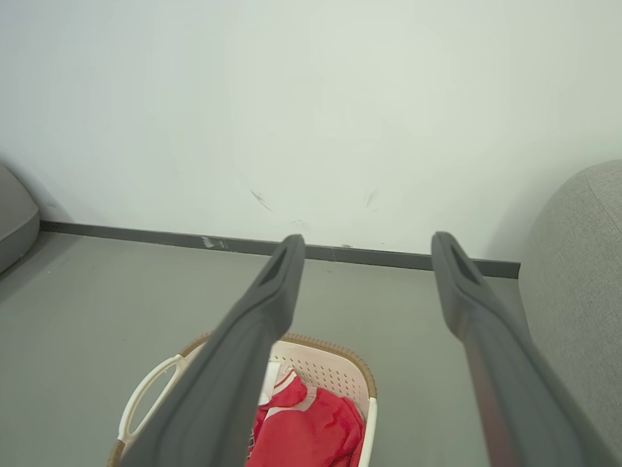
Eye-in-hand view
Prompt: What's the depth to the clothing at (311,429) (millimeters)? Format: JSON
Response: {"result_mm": 415}

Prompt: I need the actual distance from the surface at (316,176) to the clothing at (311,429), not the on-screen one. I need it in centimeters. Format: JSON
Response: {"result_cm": 44.2}

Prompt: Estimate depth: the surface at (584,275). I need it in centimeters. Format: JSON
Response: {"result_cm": 29.2}

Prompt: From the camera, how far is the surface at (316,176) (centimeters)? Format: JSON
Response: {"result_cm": 64.6}

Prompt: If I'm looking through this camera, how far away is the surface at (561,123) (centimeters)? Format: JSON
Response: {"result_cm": 43.2}

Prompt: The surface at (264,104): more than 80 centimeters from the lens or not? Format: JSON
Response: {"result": false}

